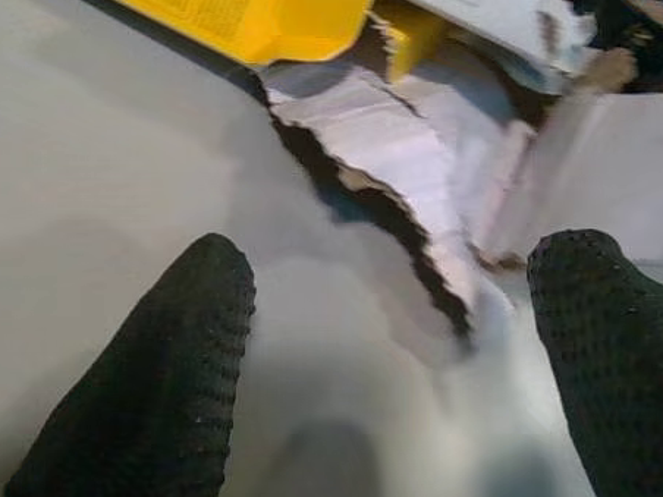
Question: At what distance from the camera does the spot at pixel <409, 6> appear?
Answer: 15.5 cm or so.

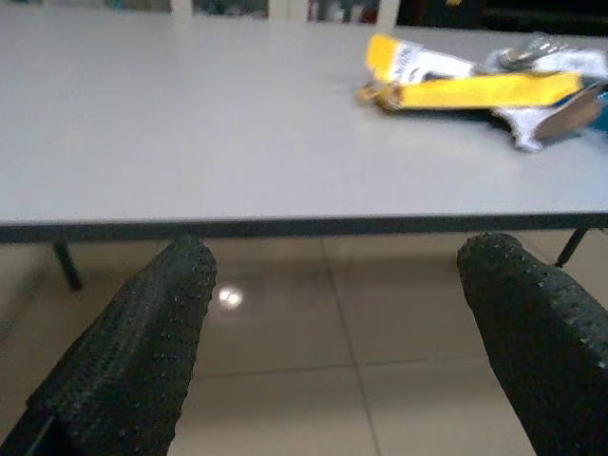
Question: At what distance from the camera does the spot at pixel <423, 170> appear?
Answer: 28.3 cm or so.

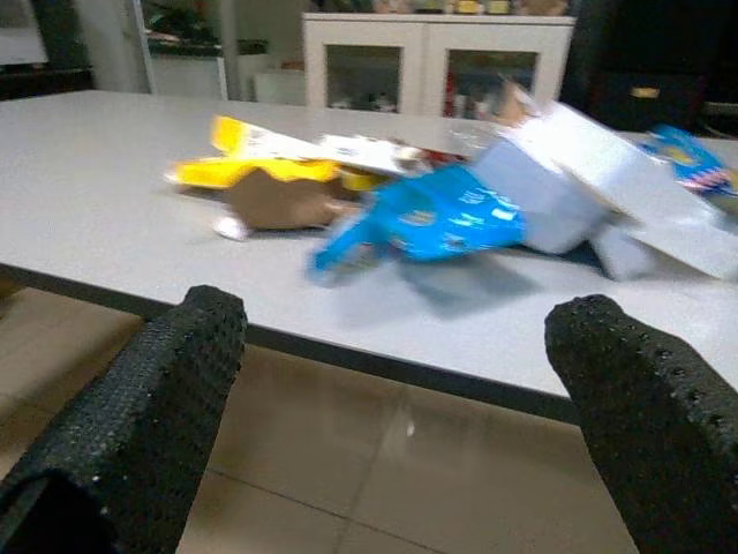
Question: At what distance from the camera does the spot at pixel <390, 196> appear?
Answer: 31.1 cm or so.

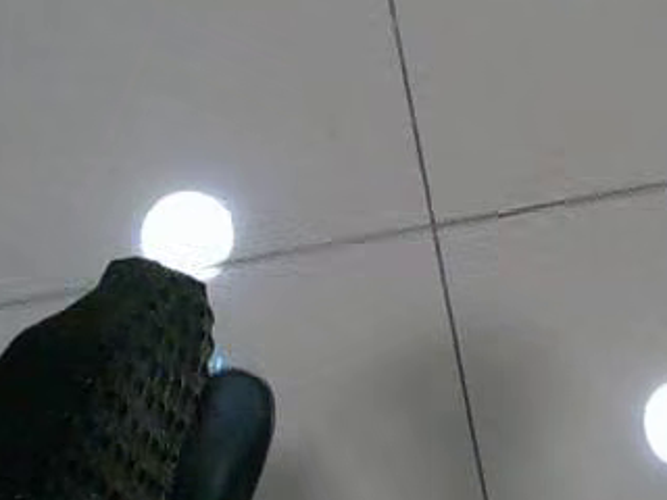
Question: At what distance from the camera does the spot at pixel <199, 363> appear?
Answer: 9.8 cm or so.

